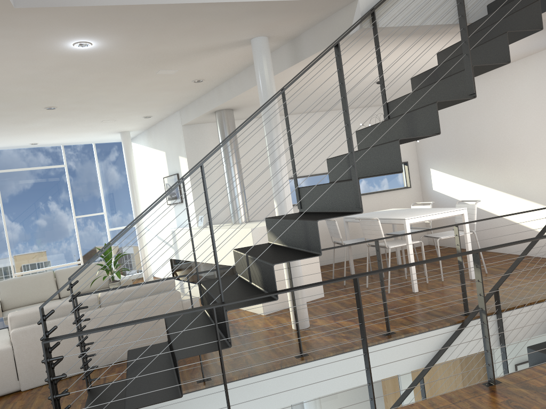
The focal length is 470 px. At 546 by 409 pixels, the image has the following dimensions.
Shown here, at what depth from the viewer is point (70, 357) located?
355cm

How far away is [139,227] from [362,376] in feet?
16.1

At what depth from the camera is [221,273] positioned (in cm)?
520

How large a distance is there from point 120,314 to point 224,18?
7.80 ft

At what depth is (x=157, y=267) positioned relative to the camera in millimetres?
7980

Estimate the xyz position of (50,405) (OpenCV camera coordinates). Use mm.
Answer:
(-1445, 1222, 3067)

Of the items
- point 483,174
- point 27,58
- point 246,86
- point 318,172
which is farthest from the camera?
point 318,172

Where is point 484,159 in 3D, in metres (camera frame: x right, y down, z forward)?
(2.64, -0.72, 5.89)

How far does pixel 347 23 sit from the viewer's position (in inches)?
134

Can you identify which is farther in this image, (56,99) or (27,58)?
(56,99)

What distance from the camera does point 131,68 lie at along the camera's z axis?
414cm

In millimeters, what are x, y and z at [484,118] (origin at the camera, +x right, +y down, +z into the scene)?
(2595, -1206, 5788)

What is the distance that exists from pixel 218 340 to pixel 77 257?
6502 millimetres

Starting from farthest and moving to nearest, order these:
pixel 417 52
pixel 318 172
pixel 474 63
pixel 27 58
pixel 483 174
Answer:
pixel 318 172 > pixel 483 174 > pixel 417 52 > pixel 27 58 > pixel 474 63

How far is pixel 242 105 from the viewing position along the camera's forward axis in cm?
548

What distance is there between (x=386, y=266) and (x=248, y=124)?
2651 millimetres

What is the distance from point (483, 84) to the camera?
5719 mm

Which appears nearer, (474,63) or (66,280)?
(474,63)

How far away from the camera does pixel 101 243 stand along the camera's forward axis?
803cm

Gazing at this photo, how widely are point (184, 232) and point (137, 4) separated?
11.2 ft

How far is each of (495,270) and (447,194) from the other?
195cm

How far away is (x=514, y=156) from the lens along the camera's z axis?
5.44 meters

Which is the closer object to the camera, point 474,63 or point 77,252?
point 474,63
